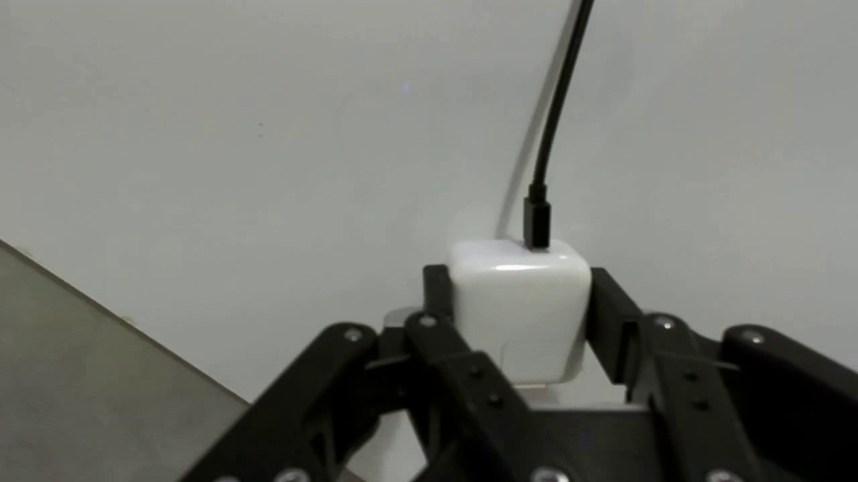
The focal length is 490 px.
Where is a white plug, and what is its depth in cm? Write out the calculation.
Location: (519, 286)
Edge pixels: (519, 244), (519, 383)
Apparent size = 383 - 244 = 139 px
Actual size ~ 4.7 cm
Depth = focal length * actual size / apparent size = 490 * 4.7 / 139 = 16.6 cm
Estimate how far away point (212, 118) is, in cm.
18.0
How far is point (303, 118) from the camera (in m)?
0.177
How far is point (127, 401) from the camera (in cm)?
23.0
